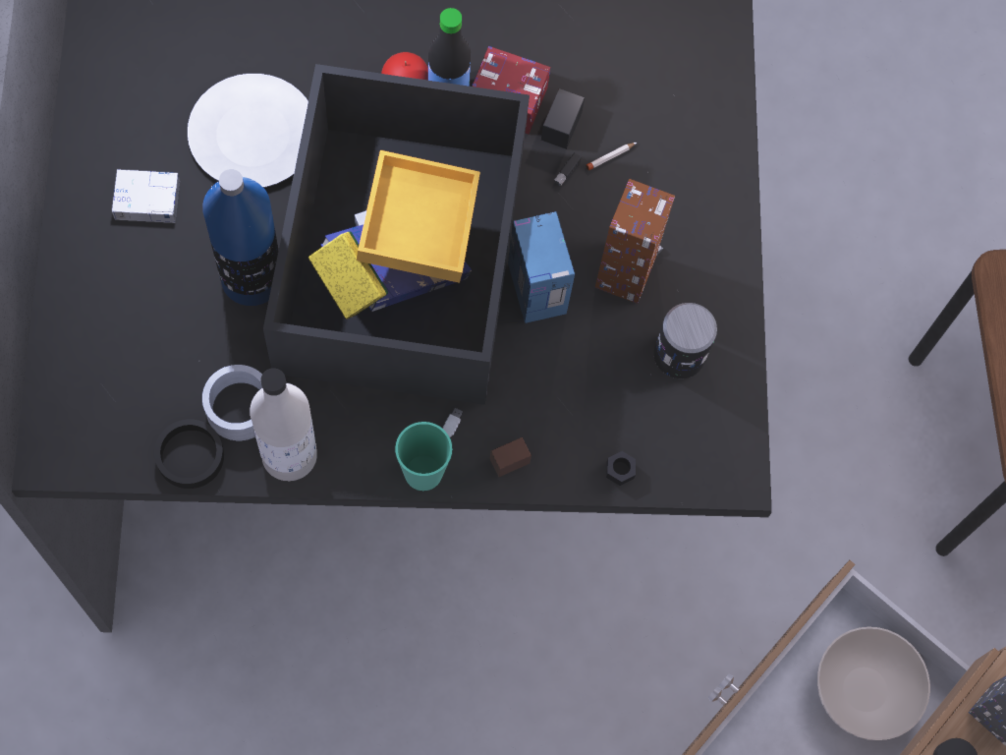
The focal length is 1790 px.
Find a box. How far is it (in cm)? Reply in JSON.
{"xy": [634, 240], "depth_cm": 238.6}
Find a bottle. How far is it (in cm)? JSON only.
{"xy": [242, 237], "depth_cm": 232.2}
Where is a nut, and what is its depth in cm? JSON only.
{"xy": [627, 461], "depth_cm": 247.0}
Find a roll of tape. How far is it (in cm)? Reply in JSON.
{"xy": [220, 383], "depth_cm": 247.1}
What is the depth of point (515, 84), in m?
2.610
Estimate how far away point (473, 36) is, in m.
2.705
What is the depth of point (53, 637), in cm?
322.9
